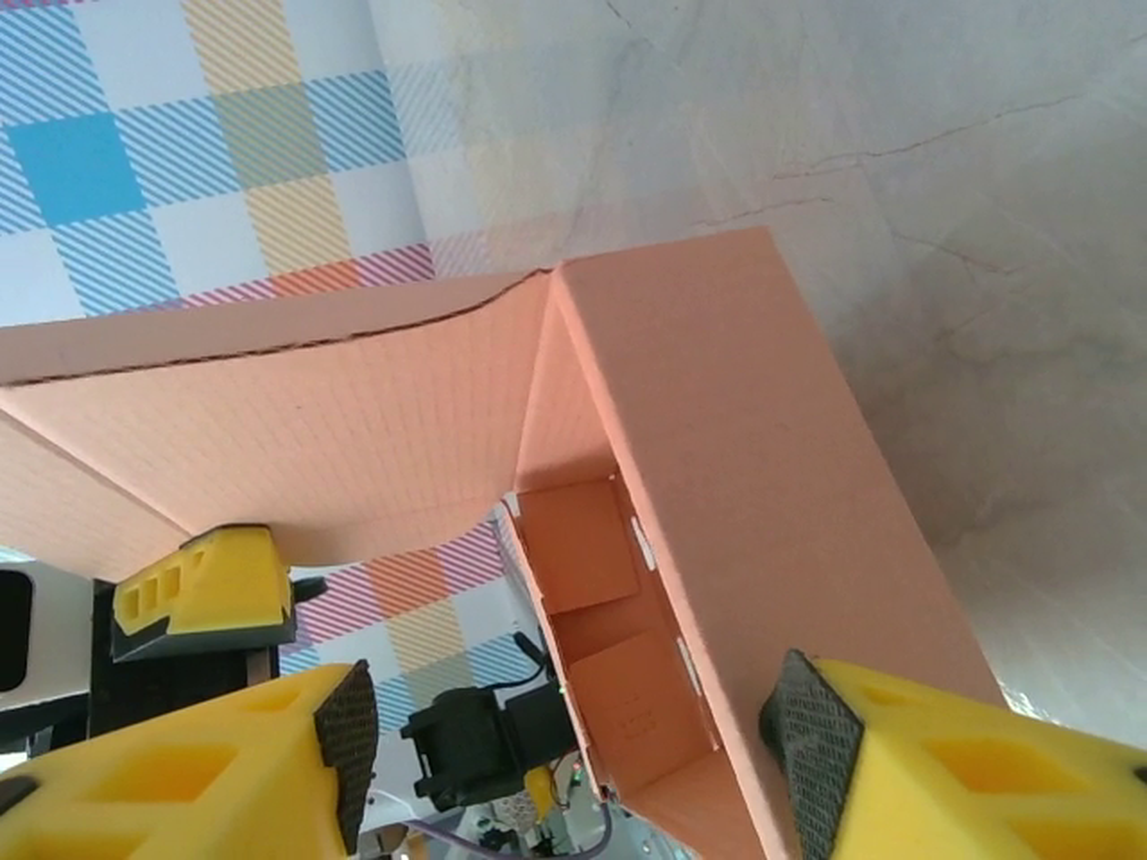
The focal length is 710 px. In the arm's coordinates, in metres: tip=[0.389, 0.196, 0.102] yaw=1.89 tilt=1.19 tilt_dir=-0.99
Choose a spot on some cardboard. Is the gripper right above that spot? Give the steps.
Cardboard: pixel (361, 421)
Spot straight below the gripper: (745, 630)
Error right in the image ~ -0.086 m
Error up in the image ~ -0.012 m, after correcting for the viewing angle (in raw pixels, the point is above the landing spot)
Image right, in the arm's axes = (cos(yaw), sin(yaw)) = (cos(1.89), sin(1.89)) = (-0.314, 0.949)
Image up, in the arm's axes = (-sin(yaw), cos(yaw)) = (-0.949, -0.314)
Move = error right * image right + error up * image up = -0.086 * (-0.314, 0.949) + (-0.012) * (-0.949, -0.314) = (0.038, -0.078) m
Goal = tip + move = (0.389, 0.196) + (0.038, -0.078) = (0.427, 0.118) m
Distance to move = sqrt(0.038**2 + (-0.078)**2) = 0.087 m
Lined up (within 0.02 m)? 0.087 >= 0.02, so no
